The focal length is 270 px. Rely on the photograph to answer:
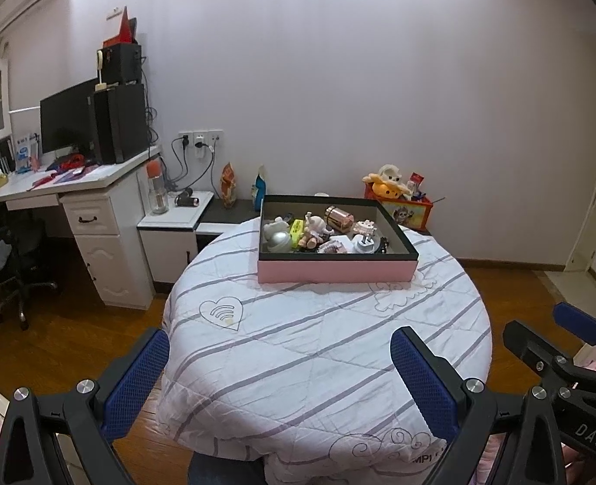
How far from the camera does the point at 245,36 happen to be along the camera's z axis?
101.6 cm

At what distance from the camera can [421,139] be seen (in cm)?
132.0

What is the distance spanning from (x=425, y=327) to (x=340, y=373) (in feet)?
0.55

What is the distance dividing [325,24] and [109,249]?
1.50 m

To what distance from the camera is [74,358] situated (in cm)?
87.2

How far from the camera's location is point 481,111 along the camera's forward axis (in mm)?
1204

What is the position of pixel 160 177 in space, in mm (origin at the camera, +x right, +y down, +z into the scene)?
(-644, -317, 1125)

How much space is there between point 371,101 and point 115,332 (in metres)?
1.77

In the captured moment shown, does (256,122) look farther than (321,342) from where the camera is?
Yes

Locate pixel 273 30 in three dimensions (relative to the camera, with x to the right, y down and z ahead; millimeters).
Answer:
(-95, -1046, 1009)

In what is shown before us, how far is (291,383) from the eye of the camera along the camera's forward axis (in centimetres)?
28.8

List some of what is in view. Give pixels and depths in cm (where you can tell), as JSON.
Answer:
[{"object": "silver ball", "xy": [279, 240], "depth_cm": 48.1}, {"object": "office chair", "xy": [11, 260]}, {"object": "striped white cloth", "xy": [318, 348], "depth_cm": 33.5}, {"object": "red toy box", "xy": [403, 209], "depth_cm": 126.9}, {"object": "white plug", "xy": [364, 243], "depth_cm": 52.8}, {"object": "copper can", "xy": [338, 217], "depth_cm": 57.8}]

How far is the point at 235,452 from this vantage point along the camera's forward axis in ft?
0.98

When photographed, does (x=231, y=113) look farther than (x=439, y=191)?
No

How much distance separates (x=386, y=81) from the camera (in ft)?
3.81

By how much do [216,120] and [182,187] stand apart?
0.44 meters

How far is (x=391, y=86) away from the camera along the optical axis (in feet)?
3.85
